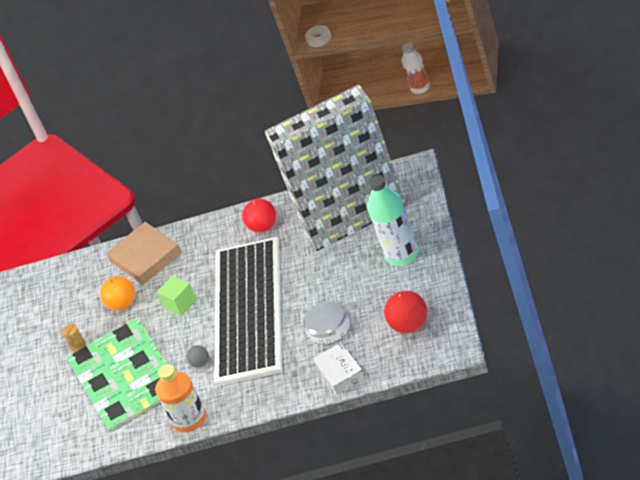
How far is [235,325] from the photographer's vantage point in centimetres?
387.9

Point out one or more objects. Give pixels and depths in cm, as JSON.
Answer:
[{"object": "bottle", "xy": [180, 399], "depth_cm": 368.0}, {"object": "ball", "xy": [197, 356], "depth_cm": 382.0}]

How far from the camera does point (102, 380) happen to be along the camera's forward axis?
3882 mm

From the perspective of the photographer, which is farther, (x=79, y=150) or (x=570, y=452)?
(x=79, y=150)

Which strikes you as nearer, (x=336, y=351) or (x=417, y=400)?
(x=336, y=351)

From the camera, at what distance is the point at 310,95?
5.533m

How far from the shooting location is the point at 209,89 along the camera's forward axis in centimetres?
579.7

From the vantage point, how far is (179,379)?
3.679 metres

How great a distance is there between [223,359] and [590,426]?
1.097 metres

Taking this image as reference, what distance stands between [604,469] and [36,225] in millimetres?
1478

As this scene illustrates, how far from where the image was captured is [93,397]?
3856 millimetres

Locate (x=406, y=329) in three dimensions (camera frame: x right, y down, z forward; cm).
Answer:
(16.0, 16.6, 372.6)

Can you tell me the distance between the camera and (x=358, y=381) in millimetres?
3709

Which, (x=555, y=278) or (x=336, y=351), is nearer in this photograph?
(x=336, y=351)

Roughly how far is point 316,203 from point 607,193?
4.465 feet

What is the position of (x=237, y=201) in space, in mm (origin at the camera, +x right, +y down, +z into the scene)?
(-223, -104, 5421)

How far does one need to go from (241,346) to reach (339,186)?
368 mm

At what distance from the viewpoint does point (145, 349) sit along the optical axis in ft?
12.826
